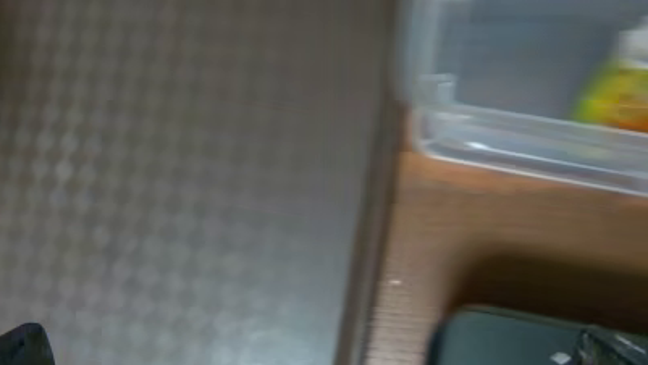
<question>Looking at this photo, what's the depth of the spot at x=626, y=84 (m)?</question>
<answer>About 0.245 m.</answer>
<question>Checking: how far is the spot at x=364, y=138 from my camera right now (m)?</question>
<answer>Looks like 0.291 m.</answer>
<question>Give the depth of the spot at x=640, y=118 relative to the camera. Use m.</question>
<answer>Maybe 0.250 m.</answer>
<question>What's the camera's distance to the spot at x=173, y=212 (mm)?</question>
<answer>About 307 mm from the camera.</answer>
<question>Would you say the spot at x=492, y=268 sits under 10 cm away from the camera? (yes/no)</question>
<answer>no</answer>
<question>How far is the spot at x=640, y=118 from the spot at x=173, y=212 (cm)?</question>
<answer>Roughly 24.9 cm in a straight line.</answer>
